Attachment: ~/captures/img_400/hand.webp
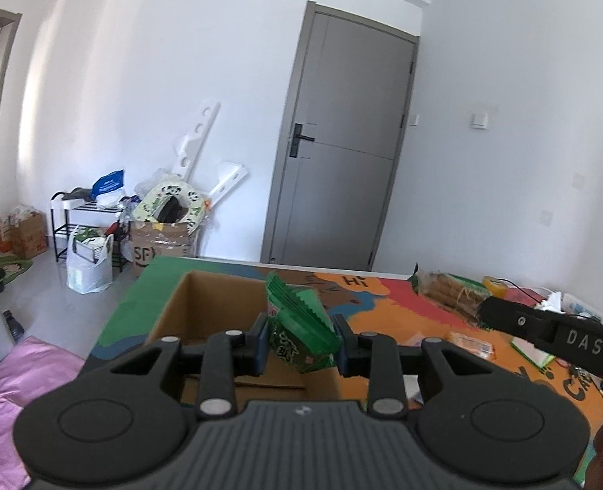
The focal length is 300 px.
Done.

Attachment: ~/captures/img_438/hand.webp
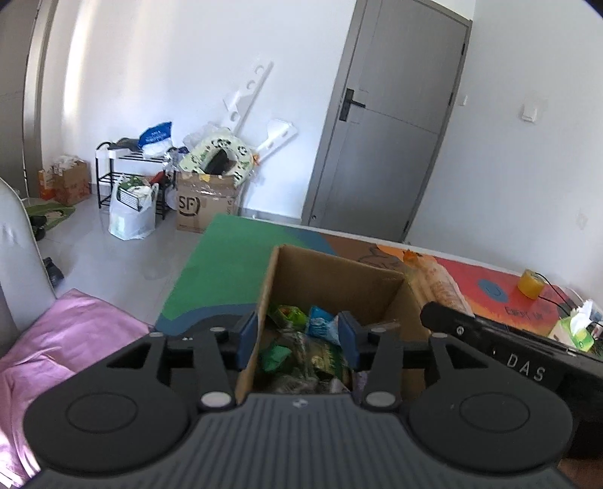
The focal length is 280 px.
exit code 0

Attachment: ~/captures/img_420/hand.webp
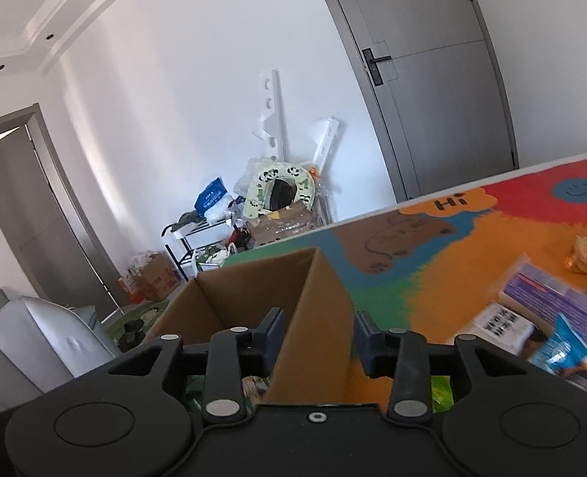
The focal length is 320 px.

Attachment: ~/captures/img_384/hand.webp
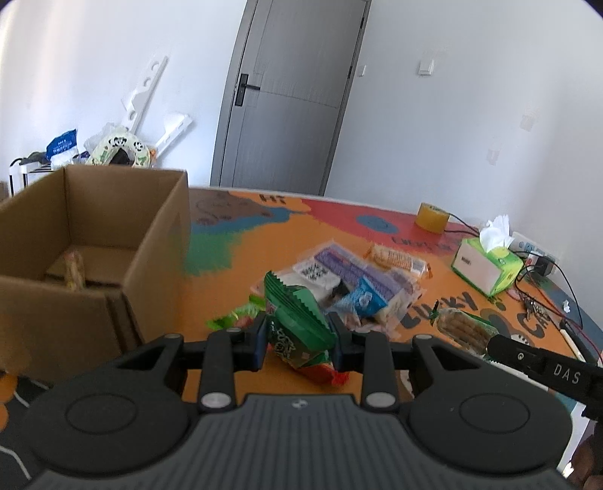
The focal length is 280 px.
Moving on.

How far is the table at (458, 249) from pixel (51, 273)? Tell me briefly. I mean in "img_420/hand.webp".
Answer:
The table at (458, 249) and pixel (51, 273) are 2.99m apart.
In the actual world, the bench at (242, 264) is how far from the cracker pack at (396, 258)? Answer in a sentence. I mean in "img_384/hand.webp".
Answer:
From the bench at (242, 264) to the cracker pack at (396, 258) it is 0.21m.
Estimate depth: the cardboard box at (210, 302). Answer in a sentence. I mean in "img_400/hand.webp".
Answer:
Judging by eye, the cardboard box at (210, 302) is 0.33m from the camera.
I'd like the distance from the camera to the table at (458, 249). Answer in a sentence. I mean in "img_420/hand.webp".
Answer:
Judging by eye, the table at (458, 249) is 0.36m from the camera.
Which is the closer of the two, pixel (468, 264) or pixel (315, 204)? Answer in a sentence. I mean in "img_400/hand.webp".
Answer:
In the comparison between pixel (468, 264) and pixel (315, 204), the closer to the camera is pixel (468, 264).
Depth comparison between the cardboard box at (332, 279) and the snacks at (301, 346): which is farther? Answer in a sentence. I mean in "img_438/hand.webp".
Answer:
Measured from the camera, the farther of the cardboard box at (332, 279) and the snacks at (301, 346) is the cardboard box.
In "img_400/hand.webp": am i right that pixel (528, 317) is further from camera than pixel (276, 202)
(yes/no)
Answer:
no
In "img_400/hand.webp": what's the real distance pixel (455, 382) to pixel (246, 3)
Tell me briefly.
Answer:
Pixel (455, 382) and pixel (246, 3) sit about 2.19m from each other.
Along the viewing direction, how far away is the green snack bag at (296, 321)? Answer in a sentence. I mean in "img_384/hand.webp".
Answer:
The green snack bag at (296, 321) has a depth from the camera of 0.13m.
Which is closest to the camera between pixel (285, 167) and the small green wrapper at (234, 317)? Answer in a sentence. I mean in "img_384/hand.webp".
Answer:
Of the two, pixel (285, 167) and the small green wrapper at (234, 317), the one nearest the camera is the small green wrapper at (234, 317).
